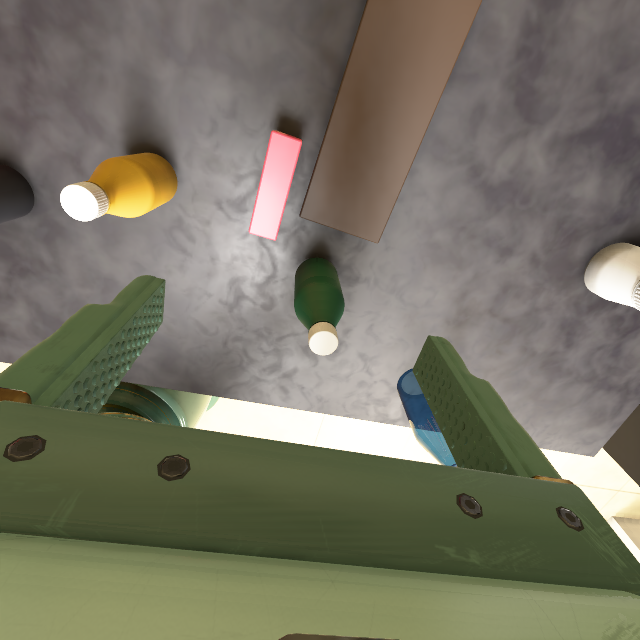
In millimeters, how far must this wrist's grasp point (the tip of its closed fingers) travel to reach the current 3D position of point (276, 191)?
243

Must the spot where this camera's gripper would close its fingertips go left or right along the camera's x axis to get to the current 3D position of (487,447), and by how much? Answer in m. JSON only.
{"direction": "right", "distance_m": 0.058}

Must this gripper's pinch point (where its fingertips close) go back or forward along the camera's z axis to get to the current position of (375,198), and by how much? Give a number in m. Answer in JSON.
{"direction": "forward", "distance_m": 0.250}

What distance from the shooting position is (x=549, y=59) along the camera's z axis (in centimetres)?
35.5

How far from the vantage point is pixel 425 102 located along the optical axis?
0.36 meters

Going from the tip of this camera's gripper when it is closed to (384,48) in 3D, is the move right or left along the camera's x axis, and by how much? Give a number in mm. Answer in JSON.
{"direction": "right", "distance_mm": 70}

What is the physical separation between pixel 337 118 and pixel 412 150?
8.6 centimetres

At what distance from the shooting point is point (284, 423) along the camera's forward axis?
1.56m

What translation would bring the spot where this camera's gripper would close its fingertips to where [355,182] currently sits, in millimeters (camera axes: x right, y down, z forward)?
(48, -155, 241)

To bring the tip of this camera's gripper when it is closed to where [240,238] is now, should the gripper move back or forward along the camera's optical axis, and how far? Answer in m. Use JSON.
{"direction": "forward", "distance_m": 0.271}

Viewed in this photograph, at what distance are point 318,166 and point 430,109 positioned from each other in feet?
0.41

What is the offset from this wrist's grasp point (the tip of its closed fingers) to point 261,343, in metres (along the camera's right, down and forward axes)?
(-0.072, 0.029, 0.341)

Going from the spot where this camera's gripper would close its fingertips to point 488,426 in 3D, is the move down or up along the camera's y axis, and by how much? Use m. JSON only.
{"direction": "down", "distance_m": 0.029}

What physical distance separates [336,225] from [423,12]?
207 millimetres

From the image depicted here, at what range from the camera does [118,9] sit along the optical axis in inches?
12.66

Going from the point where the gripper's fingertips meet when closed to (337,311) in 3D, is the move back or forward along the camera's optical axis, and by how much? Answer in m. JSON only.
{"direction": "forward", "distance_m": 0.197}

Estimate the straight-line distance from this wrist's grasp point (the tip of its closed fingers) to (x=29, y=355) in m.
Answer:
0.09

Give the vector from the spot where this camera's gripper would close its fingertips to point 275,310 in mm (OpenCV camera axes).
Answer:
(-50, -16, 318)

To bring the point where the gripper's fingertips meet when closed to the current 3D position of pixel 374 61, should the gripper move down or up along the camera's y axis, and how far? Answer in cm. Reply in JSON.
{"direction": "up", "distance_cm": 25.2}

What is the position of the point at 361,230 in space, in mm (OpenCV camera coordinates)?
(49, -105, 418)
